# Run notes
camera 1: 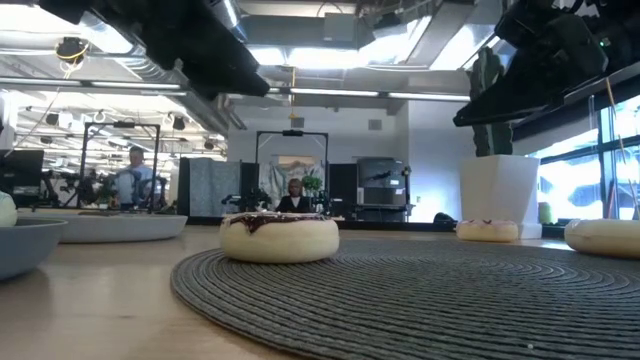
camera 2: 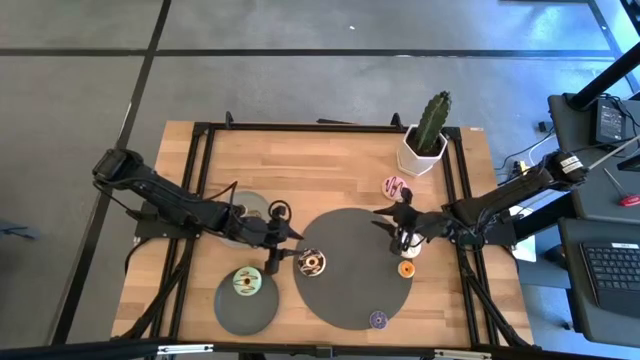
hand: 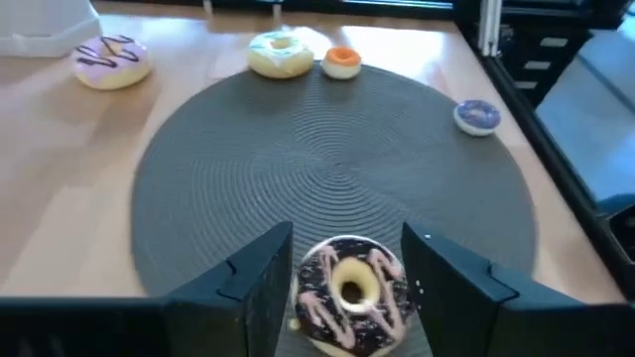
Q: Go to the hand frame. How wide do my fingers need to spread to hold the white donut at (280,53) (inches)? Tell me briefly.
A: Roughly 3.2 inches.
